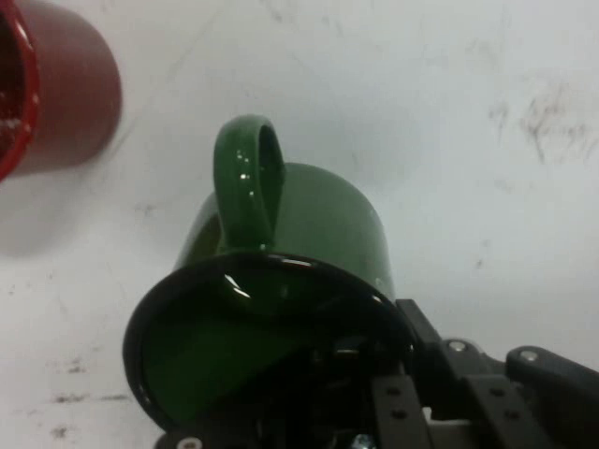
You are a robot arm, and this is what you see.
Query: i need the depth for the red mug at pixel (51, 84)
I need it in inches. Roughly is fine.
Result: Estimated at 9 in.
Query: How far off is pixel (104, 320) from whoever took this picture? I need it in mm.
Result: It's roughly 329 mm from the lens.
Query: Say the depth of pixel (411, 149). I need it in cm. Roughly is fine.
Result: Maybe 29 cm.
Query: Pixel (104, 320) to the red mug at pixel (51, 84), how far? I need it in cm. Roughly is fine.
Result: 15 cm
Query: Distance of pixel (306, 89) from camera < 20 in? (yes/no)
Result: yes
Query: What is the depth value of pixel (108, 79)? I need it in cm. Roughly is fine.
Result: Depth: 28 cm.
